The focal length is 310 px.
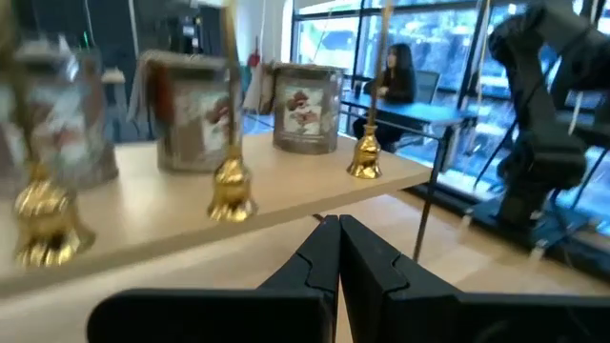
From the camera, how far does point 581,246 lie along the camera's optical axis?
1.448 ft

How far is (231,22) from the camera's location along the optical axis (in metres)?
0.168

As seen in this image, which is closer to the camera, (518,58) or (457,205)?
(518,58)

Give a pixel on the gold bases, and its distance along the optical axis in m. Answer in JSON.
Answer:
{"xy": [232, 191], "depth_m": 0.196}

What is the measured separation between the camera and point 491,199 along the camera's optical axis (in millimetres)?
560

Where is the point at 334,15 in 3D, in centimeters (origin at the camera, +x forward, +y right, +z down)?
(401.5, 34.2, -208.0)

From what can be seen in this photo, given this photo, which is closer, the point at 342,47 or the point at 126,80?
the point at 126,80

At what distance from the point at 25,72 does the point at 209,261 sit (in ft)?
0.877

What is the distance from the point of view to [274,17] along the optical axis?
171.61 inches

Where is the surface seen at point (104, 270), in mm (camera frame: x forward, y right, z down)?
(158, -105, 49)

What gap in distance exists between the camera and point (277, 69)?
327 mm

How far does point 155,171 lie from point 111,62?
3190 millimetres

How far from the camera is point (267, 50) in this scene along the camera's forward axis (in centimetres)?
448.5

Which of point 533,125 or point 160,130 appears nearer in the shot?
point 160,130

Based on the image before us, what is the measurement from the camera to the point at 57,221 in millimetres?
148

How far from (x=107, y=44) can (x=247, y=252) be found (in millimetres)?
3188

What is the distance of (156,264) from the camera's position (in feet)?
1.213

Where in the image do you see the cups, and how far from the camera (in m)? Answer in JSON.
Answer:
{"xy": [307, 105], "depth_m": 0.320}

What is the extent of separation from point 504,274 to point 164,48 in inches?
126.14
